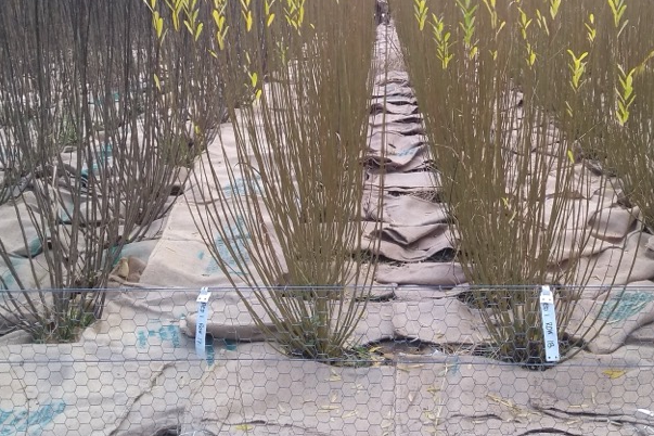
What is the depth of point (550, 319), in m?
1.816
